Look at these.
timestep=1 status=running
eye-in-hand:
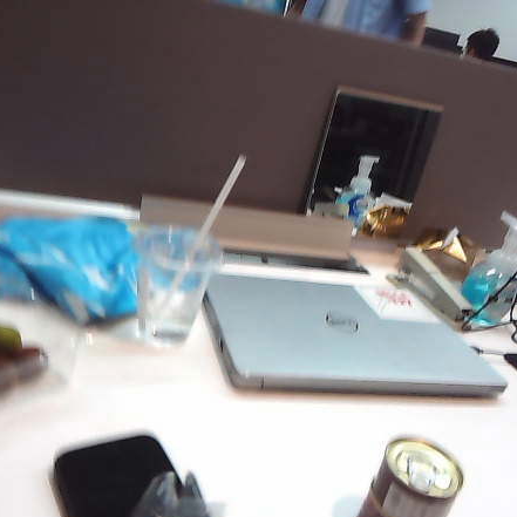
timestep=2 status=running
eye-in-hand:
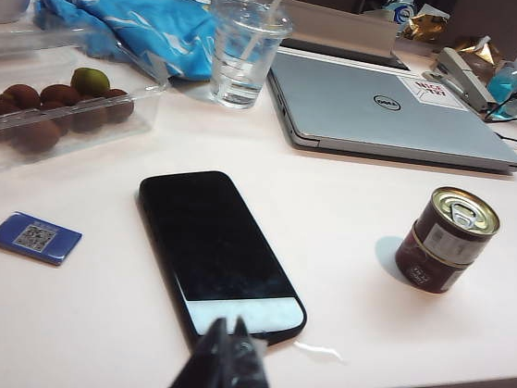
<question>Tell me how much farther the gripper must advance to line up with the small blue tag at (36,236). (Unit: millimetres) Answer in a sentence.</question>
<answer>The forward offset of the small blue tag at (36,236) from the gripper's fingertips along the approach axis is 164 millimeters.</answer>
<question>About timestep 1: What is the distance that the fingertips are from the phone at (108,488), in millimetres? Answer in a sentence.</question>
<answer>The gap from the gripper tips to the phone at (108,488) is around 309 millimeters.</answer>
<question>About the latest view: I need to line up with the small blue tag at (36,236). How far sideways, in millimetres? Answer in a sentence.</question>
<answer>The lateral offset of the small blue tag at (36,236) from the gripper fingertips is 153 millimeters left.</answer>
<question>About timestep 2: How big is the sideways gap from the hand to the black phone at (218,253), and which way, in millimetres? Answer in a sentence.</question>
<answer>Compared with the fingertips, the black phone at (218,253) sits off to the side by 32 millimeters left.</answer>
